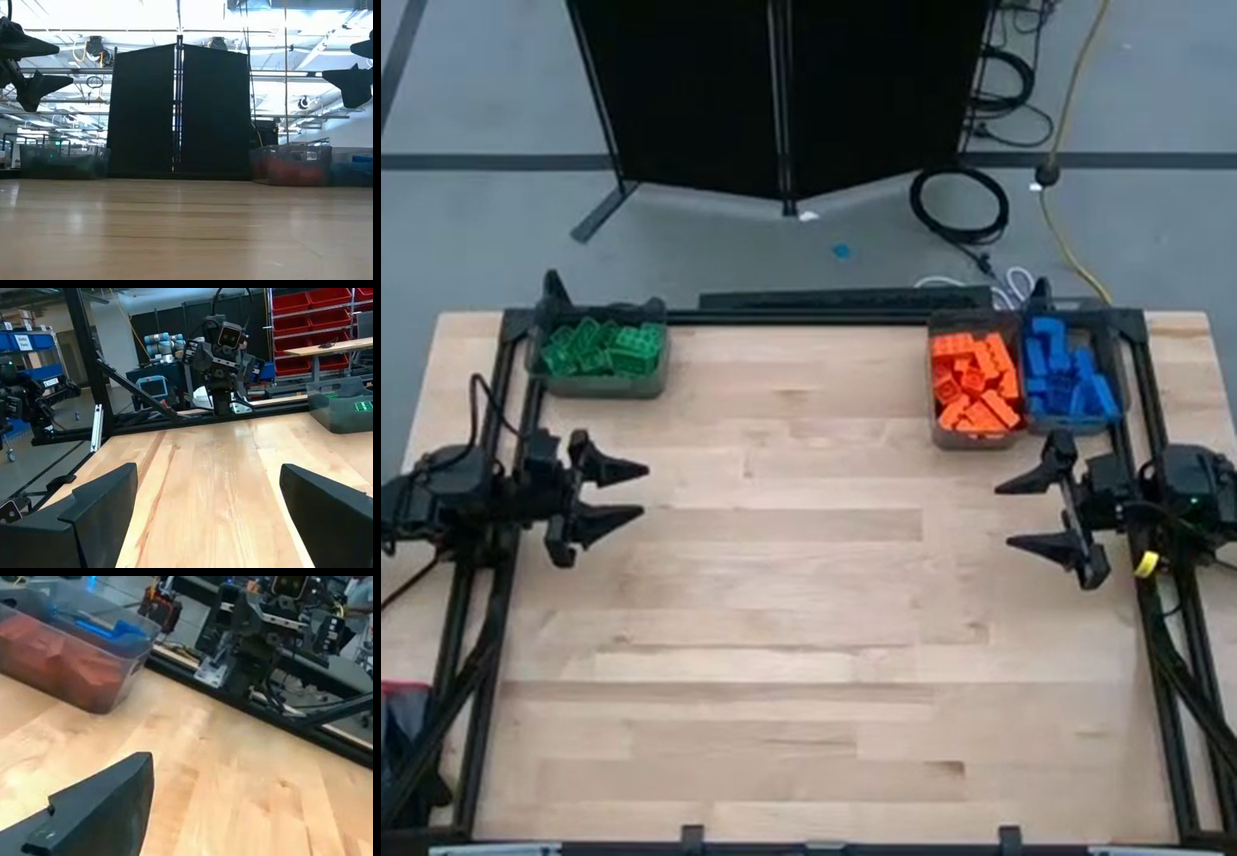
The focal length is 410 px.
[request] How far from the surface at column 25, row 810 is the surface at column 329, row 832, in centimeters? Tell me briefly.
[reply] Roughly 34 centimeters.
[request] Please estimate how far the surface at column 27, row 599 lies from the surface at column 271, row 603. In centimeters, please. Tell me briefly.
[reply] approx 36 centimeters
[request] Check which of the surface at column 27, row 599 and the surface at column 329, row 832 is farther from the camera. Tell me briefly.
[reply] The surface at column 27, row 599 sits farther back.
[request] Can you estimate how far the surface at column 10, row 810 is from the surface at column 175, row 694, in centimeters? Tell me briefly.
[reply] It comes to 39 centimeters.
[request] The surface at column 25, row 810 — depth, in centimeters? Tell me briefly.
[reply] It's roughly 34 centimeters from the lens.
[request] How far is the surface at column 10, row 810 from where the picture was taken, in centimeters? Tell me briefly.
[reply] Close to 33 centimeters.
[request] Depth estimate for the surface at column 227, row 797, please. In centimeters, please. Tell me briefly.
[reply] Roughly 47 centimeters.
[request] Please report the distance between the lens and the surface at column 271, row 603. In centimeters, please. Tell me briefly.
[reply] 57 centimeters or so.
